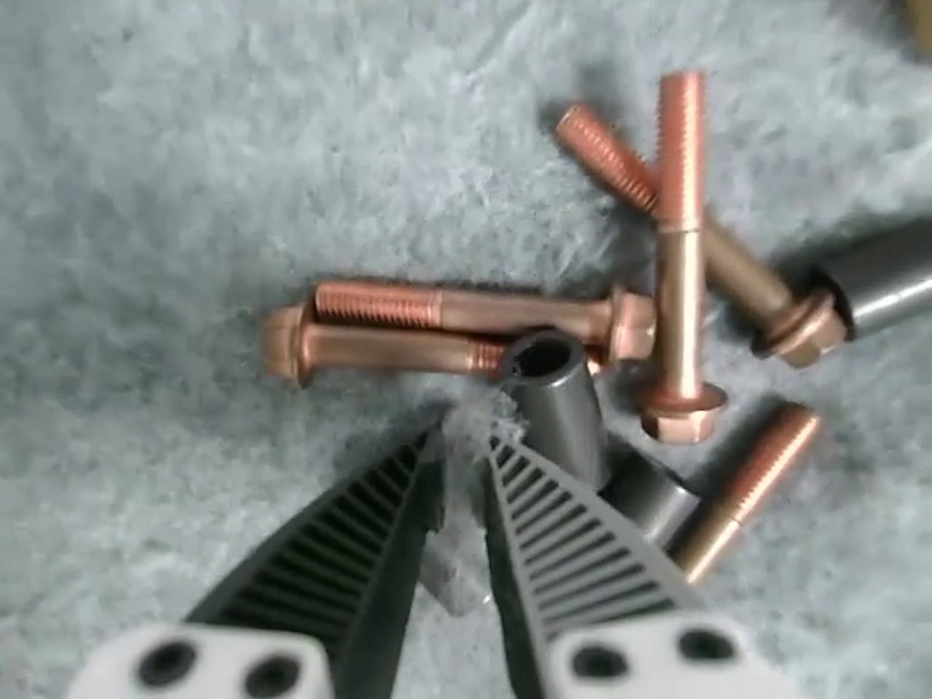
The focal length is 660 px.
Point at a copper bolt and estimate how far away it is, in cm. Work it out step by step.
Location: (616, 324)
Edges: (320, 317), (653, 325)
Size in pixels = √((653 − 320)² + (325 − 317)²) = 333 px
Actual size ≈ 7.3 cm
Depth = focal length × actual size / size in pixels = 660 × 7.3 / 333 = 14.5 cm
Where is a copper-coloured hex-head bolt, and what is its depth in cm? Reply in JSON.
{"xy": [781, 447], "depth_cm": 14.5}
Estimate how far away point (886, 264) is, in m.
0.135
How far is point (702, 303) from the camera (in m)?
0.138
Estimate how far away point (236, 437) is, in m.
0.155
